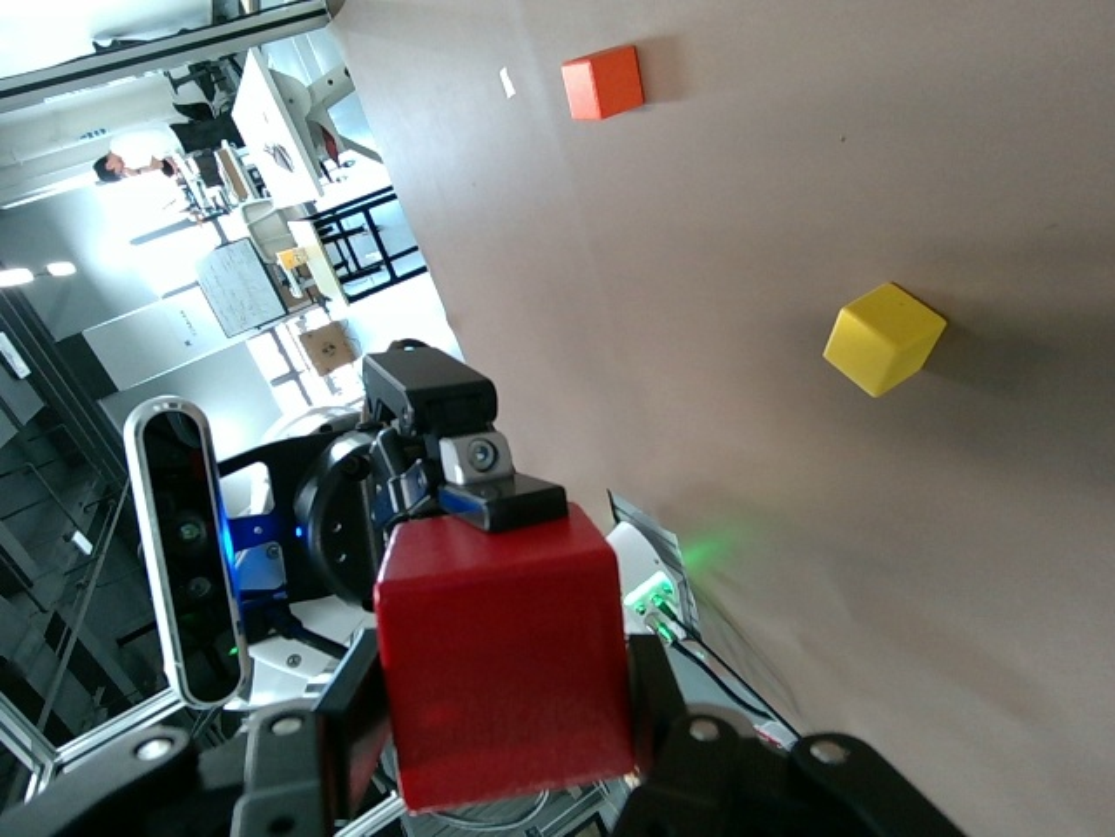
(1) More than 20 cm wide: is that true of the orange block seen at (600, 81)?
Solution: no
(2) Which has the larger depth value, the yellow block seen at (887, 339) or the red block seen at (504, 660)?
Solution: the yellow block
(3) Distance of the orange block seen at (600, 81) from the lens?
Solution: around 59.1 cm
